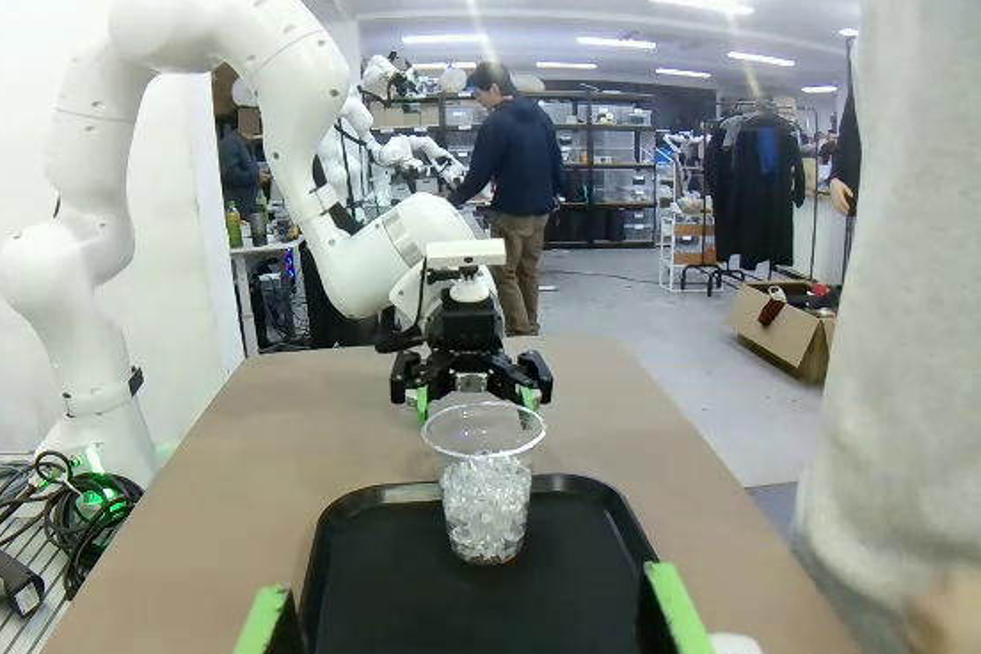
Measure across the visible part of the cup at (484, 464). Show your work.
Actual size ≈ 12.2 cm
Opposite edges: (484, 402), (484, 564)
Size in the image = 564 - 402 = 162 px
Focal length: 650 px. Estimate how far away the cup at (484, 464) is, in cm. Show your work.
Distance from the camera = focal length · actual size / size in the image = 650 · 12.2 / 162 = 49.0 cm
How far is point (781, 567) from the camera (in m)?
0.410
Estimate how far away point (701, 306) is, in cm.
413.5
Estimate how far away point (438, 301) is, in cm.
63.5
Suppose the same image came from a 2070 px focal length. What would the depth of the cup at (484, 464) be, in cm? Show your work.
Distance from the camera = focal length · actual size / size in the image = 2070 · 12.2 / 162 = 155.9 cm
